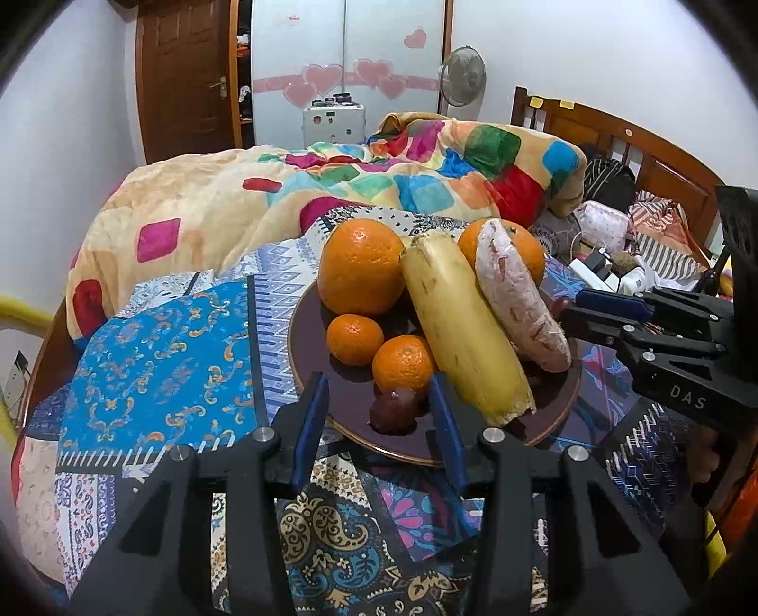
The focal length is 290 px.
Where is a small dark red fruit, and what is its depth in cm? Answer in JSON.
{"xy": [393, 410], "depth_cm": 13.0}
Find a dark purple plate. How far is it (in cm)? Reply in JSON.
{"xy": [303, 351], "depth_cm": 16.8}
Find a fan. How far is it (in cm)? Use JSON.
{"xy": [462, 76], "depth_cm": 127.9}
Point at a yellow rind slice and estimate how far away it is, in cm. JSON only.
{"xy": [462, 327], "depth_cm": 12.6}
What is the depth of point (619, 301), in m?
0.14
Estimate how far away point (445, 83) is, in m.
1.29
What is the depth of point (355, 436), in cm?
12.2
